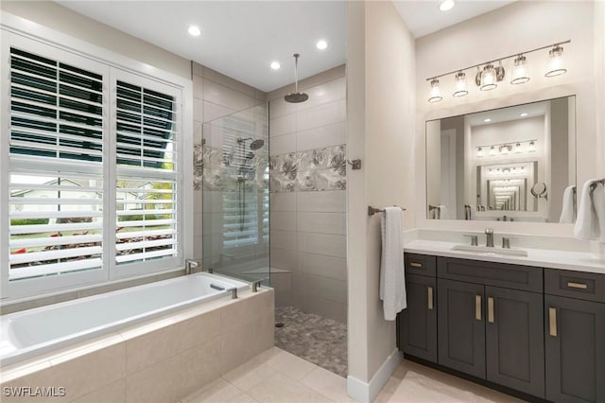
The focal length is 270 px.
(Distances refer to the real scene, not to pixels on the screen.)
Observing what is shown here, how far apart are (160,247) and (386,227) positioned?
2.16 m

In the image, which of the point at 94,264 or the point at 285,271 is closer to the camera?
the point at 94,264

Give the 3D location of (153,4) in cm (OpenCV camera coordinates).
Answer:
(-114, -151, 209)

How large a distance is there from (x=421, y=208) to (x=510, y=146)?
83cm

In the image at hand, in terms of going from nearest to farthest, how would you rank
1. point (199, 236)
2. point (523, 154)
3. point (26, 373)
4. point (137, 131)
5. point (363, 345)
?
point (26, 373)
point (363, 345)
point (523, 154)
point (137, 131)
point (199, 236)

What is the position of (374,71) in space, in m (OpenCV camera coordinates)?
(0.49, -0.88, 1.85)

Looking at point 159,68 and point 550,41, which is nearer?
point 550,41

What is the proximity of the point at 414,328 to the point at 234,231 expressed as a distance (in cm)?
183

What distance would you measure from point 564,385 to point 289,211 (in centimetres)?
267

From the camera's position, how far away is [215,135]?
2.93 meters

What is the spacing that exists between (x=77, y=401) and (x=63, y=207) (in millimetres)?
1390

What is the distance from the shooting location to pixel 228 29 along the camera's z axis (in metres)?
2.41

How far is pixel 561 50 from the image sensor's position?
1896mm

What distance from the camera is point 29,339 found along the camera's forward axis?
1.81 m

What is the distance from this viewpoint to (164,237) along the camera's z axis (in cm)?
271

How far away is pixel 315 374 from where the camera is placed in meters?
2.05

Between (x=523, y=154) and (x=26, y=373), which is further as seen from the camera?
(x=523, y=154)

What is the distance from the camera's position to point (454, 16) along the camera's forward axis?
2.24 m

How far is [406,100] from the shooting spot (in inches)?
95.0

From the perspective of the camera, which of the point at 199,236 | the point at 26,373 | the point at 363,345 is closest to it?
the point at 26,373

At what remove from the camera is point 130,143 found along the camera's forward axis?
8.17 ft

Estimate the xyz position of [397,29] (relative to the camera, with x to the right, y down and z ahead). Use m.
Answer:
(0.76, -1.37, 2.18)

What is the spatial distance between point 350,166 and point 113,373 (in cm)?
182
